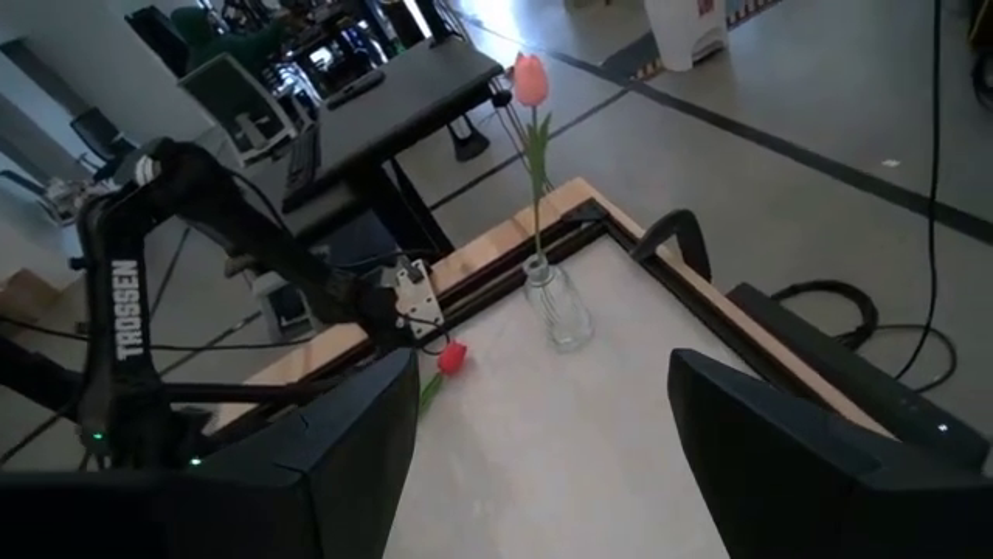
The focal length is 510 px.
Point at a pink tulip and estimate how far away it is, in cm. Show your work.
Position in the image: (529, 69)
Edges: (531, 55), (531, 106)
Size in pixels = 106 − 55 = 51 px
Real size ≈ 4.7 cm
Depth = focal length × real size ÷ size in pixels = 510 × 4.7 ÷ 51 = 47.0 cm
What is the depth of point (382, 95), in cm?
132.4
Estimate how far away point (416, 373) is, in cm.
10.1
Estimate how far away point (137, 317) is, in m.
0.468
